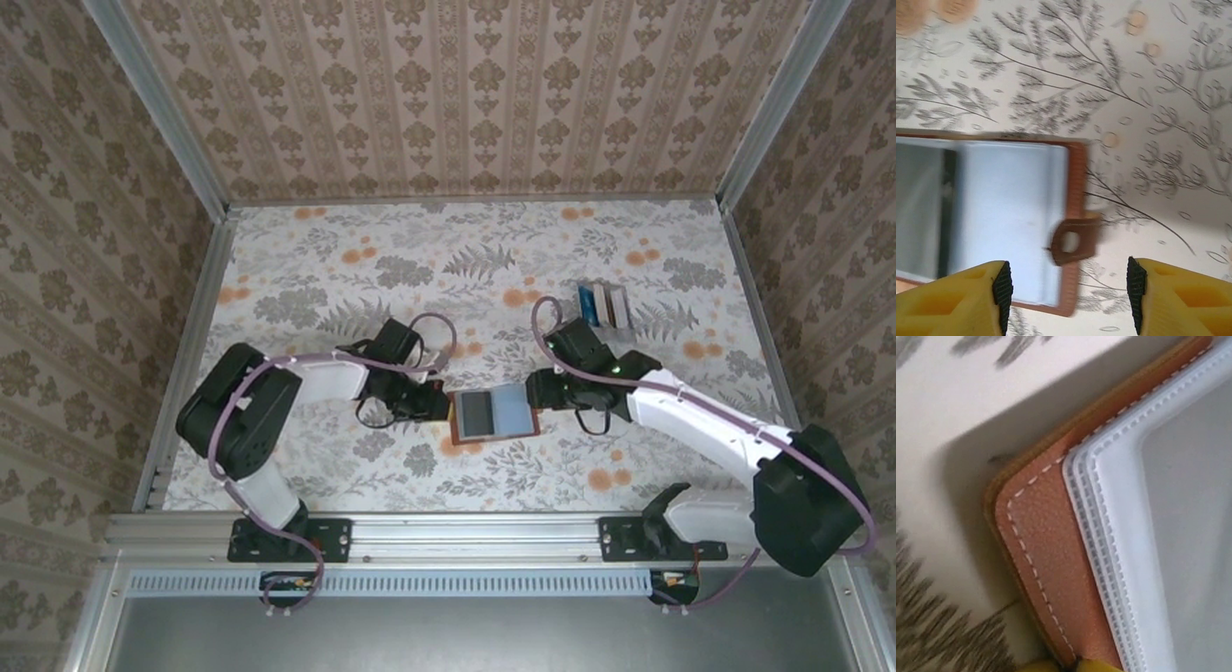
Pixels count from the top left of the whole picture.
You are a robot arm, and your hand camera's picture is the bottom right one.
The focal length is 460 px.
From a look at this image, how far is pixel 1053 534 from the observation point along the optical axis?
0.244 feet

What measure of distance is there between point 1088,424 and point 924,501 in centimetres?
2.9

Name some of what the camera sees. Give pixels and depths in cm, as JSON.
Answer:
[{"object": "card holder", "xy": [1052, 548], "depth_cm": 7.5}]

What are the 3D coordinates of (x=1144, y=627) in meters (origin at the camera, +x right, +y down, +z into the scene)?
(0.016, 0.025, 0.094)

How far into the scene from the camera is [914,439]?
2.45 inches

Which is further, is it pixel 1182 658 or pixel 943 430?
pixel 1182 658

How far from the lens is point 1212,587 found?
0.109 m

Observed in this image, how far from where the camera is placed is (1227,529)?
0.107m

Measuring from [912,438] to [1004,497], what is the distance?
1.5cm

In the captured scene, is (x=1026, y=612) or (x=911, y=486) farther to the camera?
(x=1026, y=612)

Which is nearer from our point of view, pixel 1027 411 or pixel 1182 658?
pixel 1027 411

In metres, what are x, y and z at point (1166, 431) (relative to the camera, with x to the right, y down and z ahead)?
(0.018, -0.013, 0.083)

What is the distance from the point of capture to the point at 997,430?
0.071 m

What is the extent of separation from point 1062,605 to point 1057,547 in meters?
0.011

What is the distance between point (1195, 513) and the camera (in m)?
0.096

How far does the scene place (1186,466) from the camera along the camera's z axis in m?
0.090

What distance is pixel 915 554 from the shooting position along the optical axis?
2.62 inches
